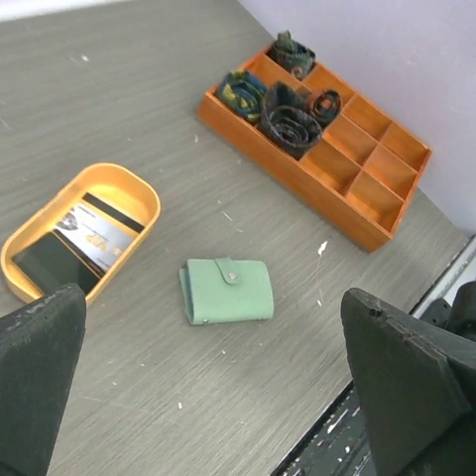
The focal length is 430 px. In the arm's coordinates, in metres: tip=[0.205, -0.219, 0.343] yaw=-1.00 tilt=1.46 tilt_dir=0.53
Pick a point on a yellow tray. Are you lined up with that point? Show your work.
Yellow tray: pixel (106, 180)
Spot straight below the gripper: (99, 436)
Offset right in the image: about -0.038 m
Offset up in the image: about 0.286 m
Image right, in the arm's axes = (cos(yaw), sin(yaw)) = (cos(-1.00), sin(-1.00)) = (0.540, -0.841)
Image up, in the arm's axes = (-sin(yaw), cos(yaw)) = (0.841, 0.540)
Move = offset right * image right + offset up * image up = -0.038 * (0.540, -0.841) + 0.286 * (0.841, 0.540) = (0.220, 0.186) m
Target = tip + move = (0.205, -0.219) + (0.220, 0.186) = (0.425, -0.033) m
Distance to move = sqrt(0.220^2 + 0.186^2) = 0.288 m
Lined up (within 0.02 m)? 0.288 >= 0.02, so no
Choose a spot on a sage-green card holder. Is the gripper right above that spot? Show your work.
Sage-green card holder: pixel (226, 285)
Spot straight below the gripper: (99, 436)
Offset right in the image: about 0.118 m
Offset up in the image: about 0.165 m
Image right, in the arm's axes = (cos(yaw), sin(yaw)) = (cos(-1.00), sin(-1.00)) = (0.540, -0.841)
Image up, in the arm's axes = (-sin(yaw), cos(yaw)) = (0.841, 0.540)
Move = offset right * image right + offset up * image up = 0.118 * (0.540, -0.841) + 0.165 * (0.841, 0.540) = (0.202, -0.010) m
Target = tip + move = (0.205, -0.219) + (0.202, -0.010) = (0.407, -0.229) m
Distance to move = sqrt(0.202^2 + (-0.010)^2) = 0.202 m
Lined up (within 0.02 m)? 0.202 >= 0.02, so no
